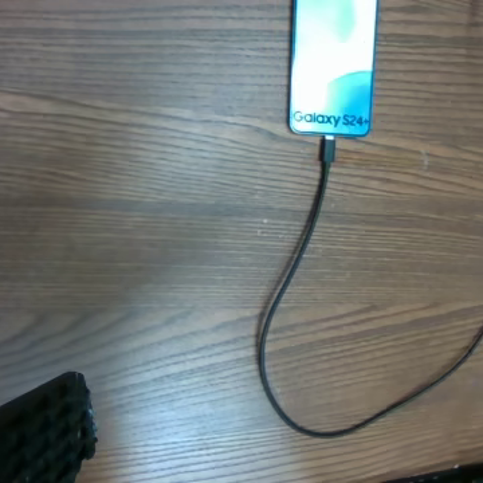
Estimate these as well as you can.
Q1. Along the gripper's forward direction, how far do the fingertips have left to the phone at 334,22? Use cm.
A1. 33.5cm

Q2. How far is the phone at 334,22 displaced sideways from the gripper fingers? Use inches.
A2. 1.1in right

